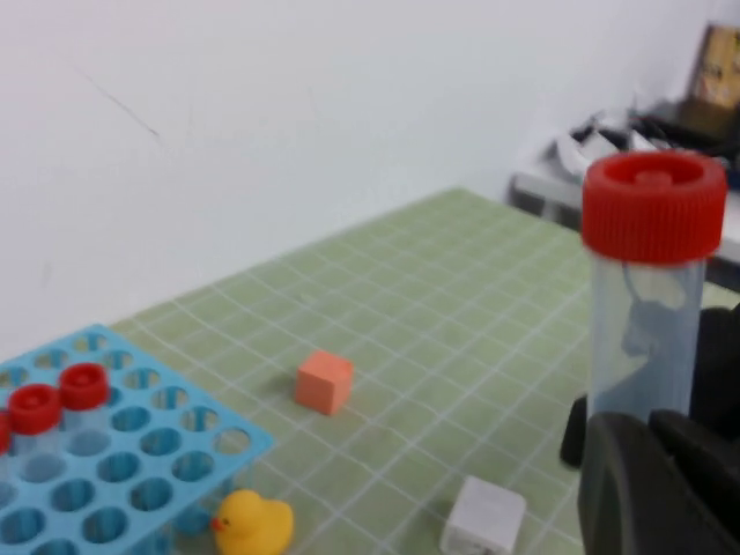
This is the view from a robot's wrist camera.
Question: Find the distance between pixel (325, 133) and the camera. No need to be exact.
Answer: 77 cm

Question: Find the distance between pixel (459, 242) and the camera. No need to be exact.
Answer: 92 cm

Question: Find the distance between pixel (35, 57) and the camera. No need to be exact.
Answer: 50 cm

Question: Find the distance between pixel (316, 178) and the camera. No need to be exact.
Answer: 79 cm

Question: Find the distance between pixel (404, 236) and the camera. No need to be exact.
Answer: 91 cm

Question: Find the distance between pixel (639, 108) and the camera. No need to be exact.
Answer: 143 cm

